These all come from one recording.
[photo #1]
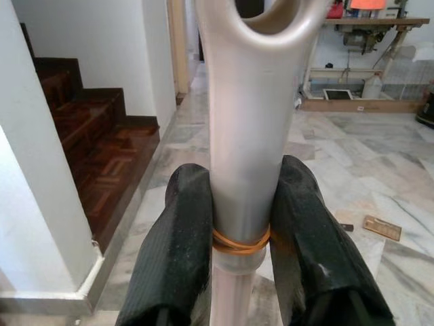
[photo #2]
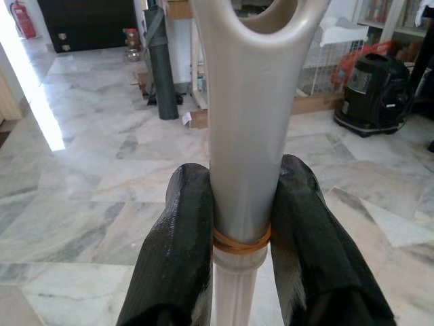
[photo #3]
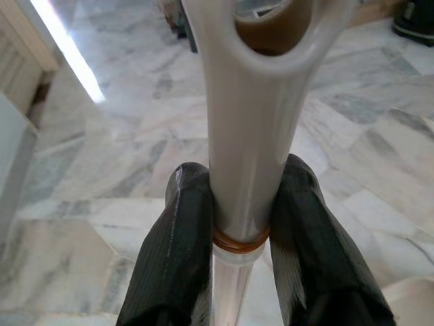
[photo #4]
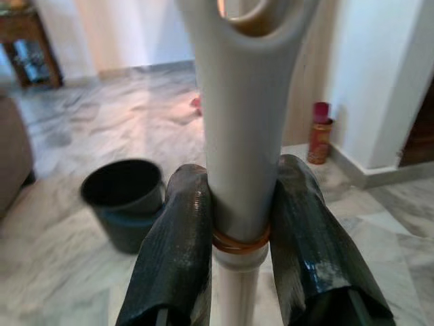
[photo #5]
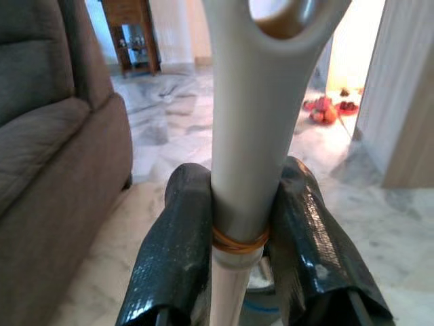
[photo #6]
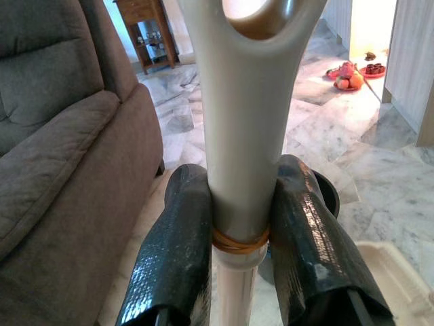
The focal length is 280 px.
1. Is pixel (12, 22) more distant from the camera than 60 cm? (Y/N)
Y
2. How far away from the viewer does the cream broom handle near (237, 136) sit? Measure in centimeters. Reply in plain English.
The camera's distance to the cream broom handle near (237, 136) comes out to 6.8 cm.
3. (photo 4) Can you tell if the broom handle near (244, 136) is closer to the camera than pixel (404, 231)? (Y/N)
Y
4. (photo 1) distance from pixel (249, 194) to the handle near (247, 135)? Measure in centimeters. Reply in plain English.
Straight-line distance, pixel (249, 194) to the handle near (247, 135): 1.7 cm.
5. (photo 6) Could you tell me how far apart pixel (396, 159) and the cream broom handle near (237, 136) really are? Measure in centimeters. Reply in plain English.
From pixel (396, 159) to the cream broom handle near (237, 136) it is 132.1 cm.
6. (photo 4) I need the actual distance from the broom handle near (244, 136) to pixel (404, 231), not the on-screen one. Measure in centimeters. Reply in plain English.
distance from the broom handle near (244, 136) to pixel (404, 231) is roughly 123.7 cm
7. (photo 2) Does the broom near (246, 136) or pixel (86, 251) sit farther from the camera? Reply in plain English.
For the broom near (246, 136) versus pixel (86, 251), the deeper object is pixel (86, 251).
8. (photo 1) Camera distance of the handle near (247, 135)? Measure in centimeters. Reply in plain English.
In camera coordinates, the handle near (247, 135) has a depth of 6.8 cm.
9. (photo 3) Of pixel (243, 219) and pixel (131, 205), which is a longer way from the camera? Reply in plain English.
Of pixel (243, 219) and pixel (131, 205), the one farther from the camera is pixel (131, 205).
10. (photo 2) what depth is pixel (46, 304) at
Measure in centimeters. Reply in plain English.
The camera is separated from pixel (46, 304) by 85.5 cm.
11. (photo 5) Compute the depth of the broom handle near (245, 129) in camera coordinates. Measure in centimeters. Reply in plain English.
The camera sees the broom handle near (245, 129) at a depth of 6.5 cm.
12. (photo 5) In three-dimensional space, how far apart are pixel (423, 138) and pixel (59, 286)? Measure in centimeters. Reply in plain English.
The Euclidean distance from pixel (423, 138) to pixel (59, 286) measures 136.0 cm.
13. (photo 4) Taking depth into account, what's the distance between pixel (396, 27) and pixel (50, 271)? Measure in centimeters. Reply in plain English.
The vector from pixel (396, 27) to pixel (50, 271) has a length of 152.2 cm.
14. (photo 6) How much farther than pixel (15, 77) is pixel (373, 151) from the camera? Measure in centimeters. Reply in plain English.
Subtracting the depth of pixel (15, 77) from that of pixel (373, 151) gives 30.7 cm.
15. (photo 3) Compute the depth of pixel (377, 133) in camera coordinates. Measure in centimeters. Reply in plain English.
The camera is separated from pixel (377, 133) by 105.4 cm.
